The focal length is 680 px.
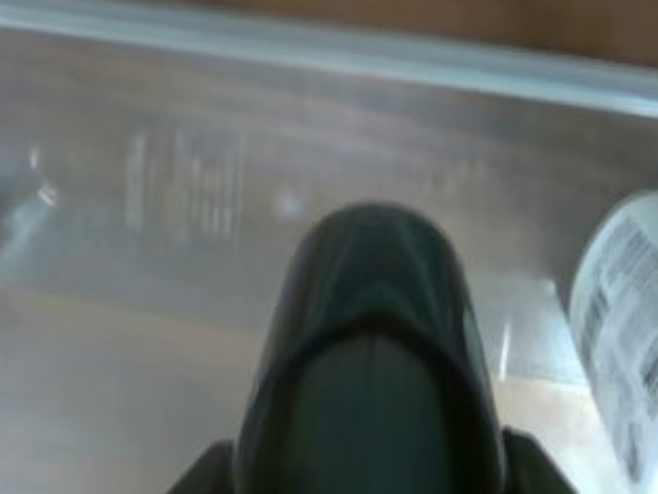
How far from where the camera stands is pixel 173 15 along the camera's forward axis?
0.747 feet

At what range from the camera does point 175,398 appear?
0.285 m

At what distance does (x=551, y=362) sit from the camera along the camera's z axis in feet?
0.828

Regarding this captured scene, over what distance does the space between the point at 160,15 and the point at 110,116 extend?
41mm

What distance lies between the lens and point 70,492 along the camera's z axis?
314mm

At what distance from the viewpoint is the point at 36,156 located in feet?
0.835

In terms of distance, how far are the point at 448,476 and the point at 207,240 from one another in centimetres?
19.2

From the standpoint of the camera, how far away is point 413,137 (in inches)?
9.05

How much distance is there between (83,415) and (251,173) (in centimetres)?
13.6

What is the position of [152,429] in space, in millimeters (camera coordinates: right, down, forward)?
(-75, 78, 293)

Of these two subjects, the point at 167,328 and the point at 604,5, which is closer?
the point at 604,5

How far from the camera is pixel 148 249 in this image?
26.1 cm

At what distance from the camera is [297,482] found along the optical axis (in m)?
0.073

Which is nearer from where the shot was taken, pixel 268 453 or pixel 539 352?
pixel 268 453

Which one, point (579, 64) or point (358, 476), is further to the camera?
point (579, 64)

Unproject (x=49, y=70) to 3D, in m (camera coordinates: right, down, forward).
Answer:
(-0.099, -0.063, 0.241)

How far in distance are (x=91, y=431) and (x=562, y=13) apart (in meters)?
0.250

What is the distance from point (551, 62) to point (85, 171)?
16.9 cm

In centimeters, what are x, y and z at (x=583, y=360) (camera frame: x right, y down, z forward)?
(8.1, 3.6, 21.6)

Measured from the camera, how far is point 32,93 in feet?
0.805

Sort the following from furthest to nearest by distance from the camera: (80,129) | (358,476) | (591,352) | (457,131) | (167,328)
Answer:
(167,328) → (80,129) → (457,131) → (591,352) → (358,476)

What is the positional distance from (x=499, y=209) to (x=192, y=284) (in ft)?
0.389

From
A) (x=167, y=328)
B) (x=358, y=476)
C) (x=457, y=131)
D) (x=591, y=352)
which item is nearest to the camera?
(x=358, y=476)
